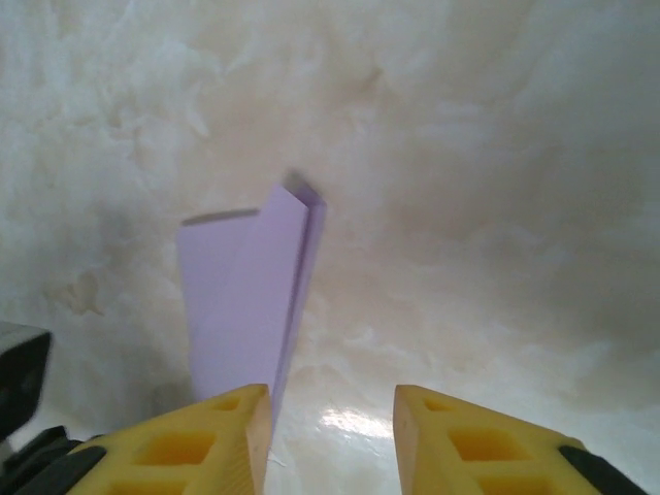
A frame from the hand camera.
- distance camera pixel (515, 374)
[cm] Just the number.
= 11.7
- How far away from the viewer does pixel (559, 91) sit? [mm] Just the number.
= 106
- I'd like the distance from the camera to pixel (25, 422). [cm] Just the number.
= 17.9
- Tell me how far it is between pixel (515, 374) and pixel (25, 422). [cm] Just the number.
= 20.4
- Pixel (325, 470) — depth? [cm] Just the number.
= 15.8
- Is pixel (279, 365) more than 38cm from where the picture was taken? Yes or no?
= No.
